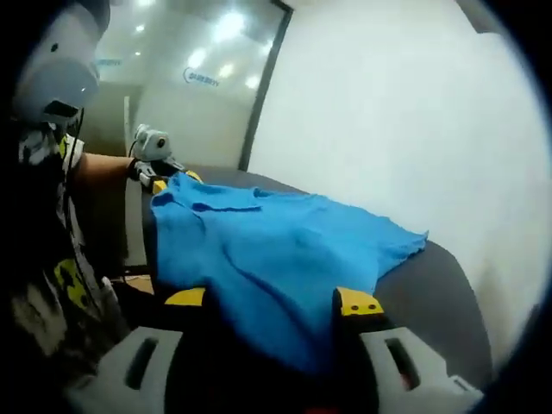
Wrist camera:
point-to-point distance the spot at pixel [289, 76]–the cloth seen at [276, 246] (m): 1.141
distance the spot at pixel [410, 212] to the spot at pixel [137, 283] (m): 1.466
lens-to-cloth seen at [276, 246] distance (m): 0.201
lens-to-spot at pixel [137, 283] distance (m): 0.820
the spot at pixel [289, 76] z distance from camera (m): 0.935
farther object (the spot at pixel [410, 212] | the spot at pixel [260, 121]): spot at pixel [260, 121]
